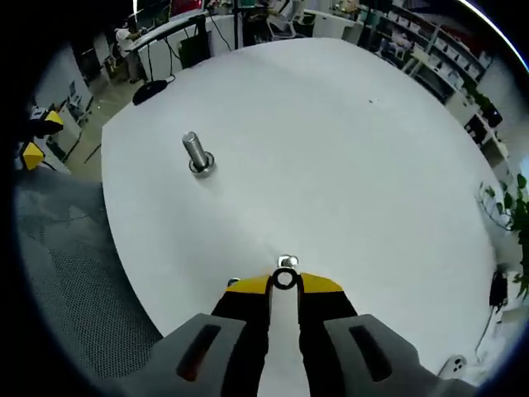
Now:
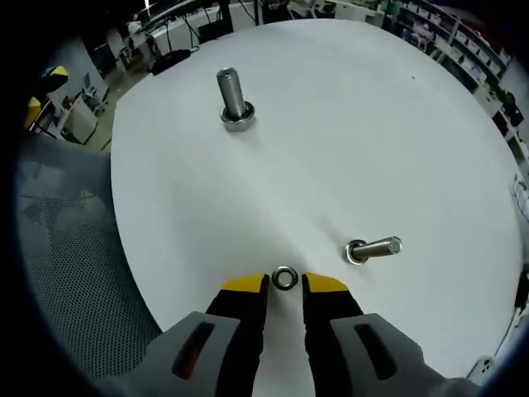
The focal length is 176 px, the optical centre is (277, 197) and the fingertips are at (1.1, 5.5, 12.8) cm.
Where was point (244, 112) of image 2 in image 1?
[206, 163]
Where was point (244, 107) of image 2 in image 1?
[206, 159]
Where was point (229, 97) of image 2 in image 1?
[193, 153]
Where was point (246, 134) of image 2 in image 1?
[209, 179]
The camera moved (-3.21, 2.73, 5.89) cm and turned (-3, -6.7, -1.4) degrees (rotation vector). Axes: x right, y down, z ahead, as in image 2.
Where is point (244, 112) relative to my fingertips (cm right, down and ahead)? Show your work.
Match in image 1: (206, 163)
Lens distortion: too large to triangulate
Estimated depth ≈ 16.1 cm
Right of the camera ≈ -3.4 cm
Down from the camera ≈ -8.6 cm
Offset = (right, down, depth) - fingertips = (-3.4, -8.6, 16.1) - (1.1, 5.5, 12.8) = (-4.5, -14.1, 3.3) cm
Would closing now pinch that exact spot? no
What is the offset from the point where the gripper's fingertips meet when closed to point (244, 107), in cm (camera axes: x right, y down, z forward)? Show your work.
Match in image 1: (206, 159)
Lens distortion: too large to triangulate
Estimated depth ≈ 15.6 cm
Right of the camera ≈ -3.3 cm
Down from the camera ≈ -9.0 cm
Offset = (right, down, depth) - fingertips = (-3.3, -9.0, 15.6) - (1.1, 5.5, 12.8) = (-4.4, -14.5, 2.8) cm
Would closing now pinch that exact spot? no
